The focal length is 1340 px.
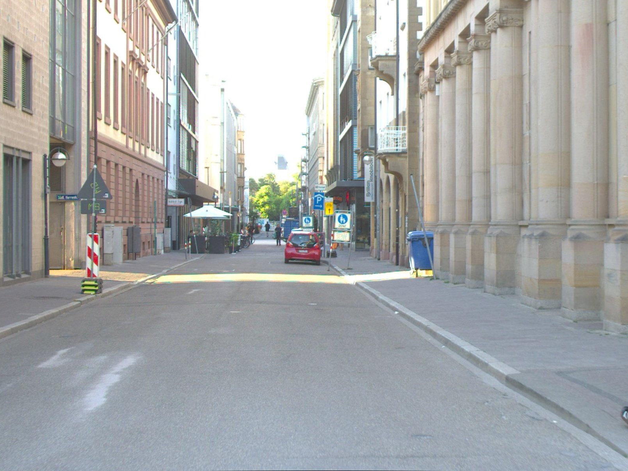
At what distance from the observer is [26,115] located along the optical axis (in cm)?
3369

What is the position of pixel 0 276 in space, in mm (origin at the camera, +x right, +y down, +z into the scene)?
(-7196, 944, 30944)

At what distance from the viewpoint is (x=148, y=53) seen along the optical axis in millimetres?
60546

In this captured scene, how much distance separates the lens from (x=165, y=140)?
7076 cm

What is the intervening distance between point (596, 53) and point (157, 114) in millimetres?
47730

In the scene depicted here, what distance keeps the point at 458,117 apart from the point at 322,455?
97.7ft

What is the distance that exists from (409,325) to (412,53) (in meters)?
32.6

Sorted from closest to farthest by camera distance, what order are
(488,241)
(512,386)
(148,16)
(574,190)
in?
(512,386) < (574,190) < (488,241) < (148,16)

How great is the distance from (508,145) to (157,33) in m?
40.4

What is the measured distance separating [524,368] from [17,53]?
22.1 m

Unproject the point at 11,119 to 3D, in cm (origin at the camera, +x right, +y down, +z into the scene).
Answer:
(-722, -276, 3216)

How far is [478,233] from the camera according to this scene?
34.5m

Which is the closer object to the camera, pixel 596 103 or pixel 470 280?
pixel 596 103

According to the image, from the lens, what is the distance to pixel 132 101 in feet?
185

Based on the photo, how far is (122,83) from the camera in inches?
2097

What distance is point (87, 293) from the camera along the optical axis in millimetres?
28685

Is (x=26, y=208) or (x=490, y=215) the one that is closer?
(x=490, y=215)

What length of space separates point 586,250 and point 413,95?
104 ft

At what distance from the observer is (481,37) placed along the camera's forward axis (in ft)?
106

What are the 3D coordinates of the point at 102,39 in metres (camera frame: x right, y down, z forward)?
(-7.50, -6.90, 47.63)

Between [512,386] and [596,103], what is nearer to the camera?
[512,386]

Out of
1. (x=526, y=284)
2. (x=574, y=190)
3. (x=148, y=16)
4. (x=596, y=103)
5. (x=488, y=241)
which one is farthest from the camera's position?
(x=148, y=16)

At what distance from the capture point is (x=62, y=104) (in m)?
38.9
